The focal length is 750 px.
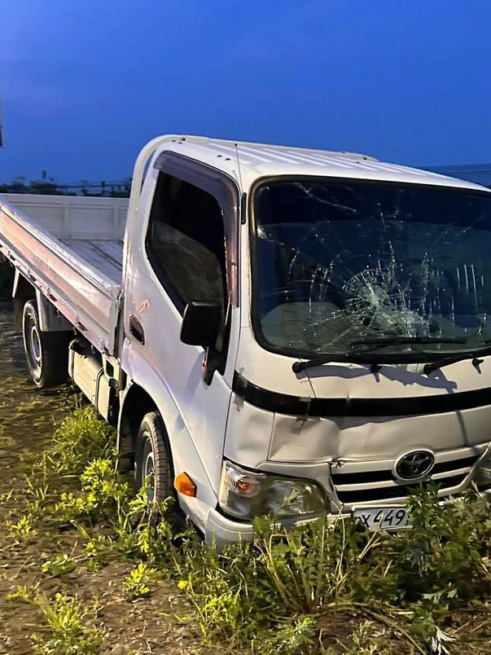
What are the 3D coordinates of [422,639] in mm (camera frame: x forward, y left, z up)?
(3124, -758, -1342)

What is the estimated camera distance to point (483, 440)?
3.73m

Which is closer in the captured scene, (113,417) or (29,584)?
(29,584)

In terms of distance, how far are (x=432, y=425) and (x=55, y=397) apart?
4473 millimetres

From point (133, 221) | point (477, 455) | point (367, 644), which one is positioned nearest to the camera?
point (367, 644)

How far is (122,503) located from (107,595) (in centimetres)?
78

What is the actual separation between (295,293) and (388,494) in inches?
41.6

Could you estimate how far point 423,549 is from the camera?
11.1 feet

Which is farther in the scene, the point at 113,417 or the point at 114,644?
the point at 113,417

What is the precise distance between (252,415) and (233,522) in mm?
529

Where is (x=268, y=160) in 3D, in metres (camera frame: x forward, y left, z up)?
(3.84, -0.12, 0.83)

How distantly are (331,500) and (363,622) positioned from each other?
556mm

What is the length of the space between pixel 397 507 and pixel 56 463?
107 inches

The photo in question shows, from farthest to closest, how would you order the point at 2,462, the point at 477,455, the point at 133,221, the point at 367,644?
1. the point at 2,462
2. the point at 133,221
3. the point at 477,455
4. the point at 367,644

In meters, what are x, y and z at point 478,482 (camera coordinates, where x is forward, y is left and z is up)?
(3.79, -1.20, -0.80)

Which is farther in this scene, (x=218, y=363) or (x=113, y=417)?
(x=113, y=417)

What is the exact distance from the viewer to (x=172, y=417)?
3.94 metres

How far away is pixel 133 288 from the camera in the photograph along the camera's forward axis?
4582 millimetres

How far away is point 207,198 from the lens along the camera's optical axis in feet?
12.9

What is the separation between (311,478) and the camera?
3371mm

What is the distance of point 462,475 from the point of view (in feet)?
12.2

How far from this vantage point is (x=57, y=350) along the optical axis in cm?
706

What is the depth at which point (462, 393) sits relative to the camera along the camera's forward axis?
350 centimetres
